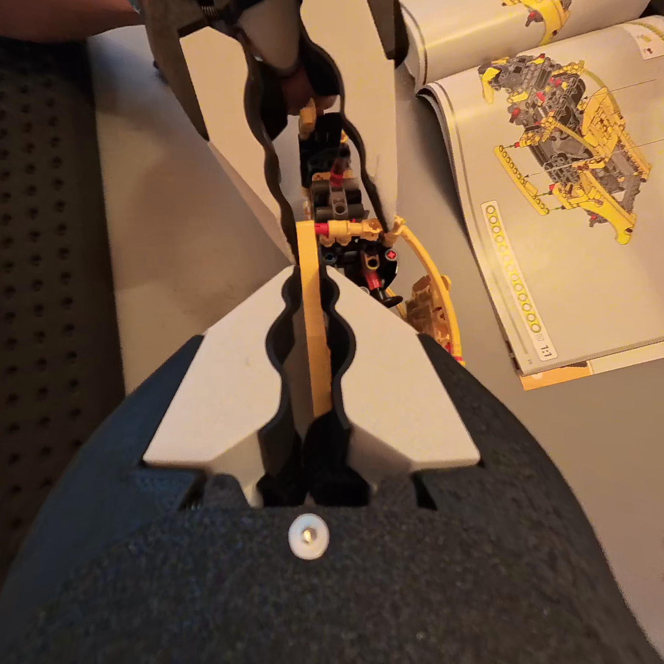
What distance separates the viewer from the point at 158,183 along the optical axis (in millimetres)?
283

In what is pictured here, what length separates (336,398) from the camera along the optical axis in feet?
0.257

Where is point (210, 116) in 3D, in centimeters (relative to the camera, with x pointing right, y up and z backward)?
(-5.1, 9.1, -13.1)

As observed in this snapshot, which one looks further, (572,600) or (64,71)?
(64,71)

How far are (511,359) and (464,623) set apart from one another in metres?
0.242

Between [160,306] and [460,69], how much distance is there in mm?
320

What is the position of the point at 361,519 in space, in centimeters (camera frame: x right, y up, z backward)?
(0.4, -2.8, -5.4)

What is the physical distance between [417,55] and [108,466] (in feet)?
1.108

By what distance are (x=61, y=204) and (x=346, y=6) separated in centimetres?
27.9

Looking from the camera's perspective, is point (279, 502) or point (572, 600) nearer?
point (572, 600)

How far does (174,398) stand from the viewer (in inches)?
2.98

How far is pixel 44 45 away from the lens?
0.278 meters

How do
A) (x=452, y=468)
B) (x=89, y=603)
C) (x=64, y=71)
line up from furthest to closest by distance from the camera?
(x=64, y=71) → (x=452, y=468) → (x=89, y=603)

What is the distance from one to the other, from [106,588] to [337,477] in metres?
0.194

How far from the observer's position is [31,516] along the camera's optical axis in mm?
234

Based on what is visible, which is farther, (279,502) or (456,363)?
(279,502)

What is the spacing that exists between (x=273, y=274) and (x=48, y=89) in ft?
0.890

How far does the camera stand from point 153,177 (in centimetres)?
28.4

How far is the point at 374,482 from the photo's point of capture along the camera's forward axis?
3.03 inches

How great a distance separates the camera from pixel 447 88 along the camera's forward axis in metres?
0.252

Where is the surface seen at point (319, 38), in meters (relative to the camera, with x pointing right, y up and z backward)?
(-0.005, 0.114, -0.120)

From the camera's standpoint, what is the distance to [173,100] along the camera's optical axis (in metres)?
0.293

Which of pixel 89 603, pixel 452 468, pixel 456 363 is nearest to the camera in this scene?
pixel 89 603
